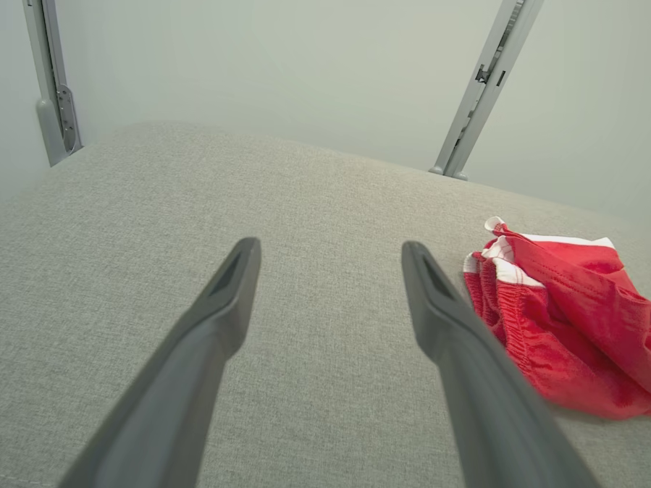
Estimate the real-world distance between pixel [35, 245] and pixel [55, 392]. I need it in cm. 13.7 centimetres
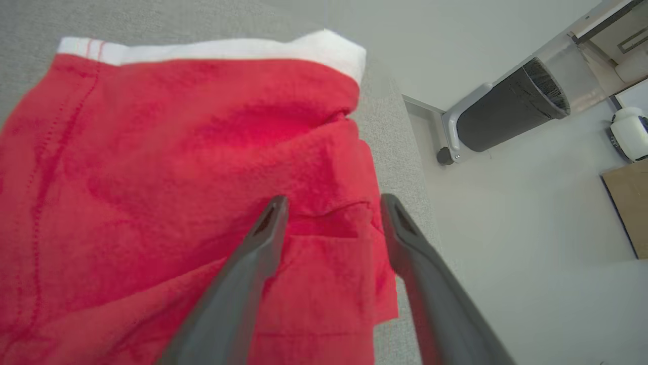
Estimate the real-world distance between pixel [411, 193] and pixel [449, 61]. I need it in cm. 68.3 centimetres
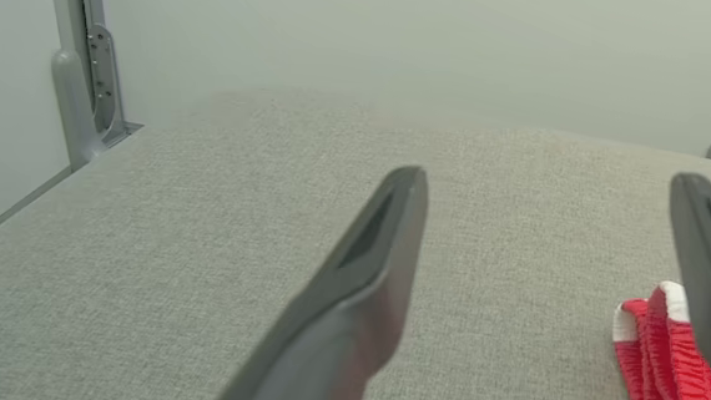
Estimate the real-world distance between pixel [23, 307] and pixel [72, 307]. I need it in cm. 2.4 centimetres
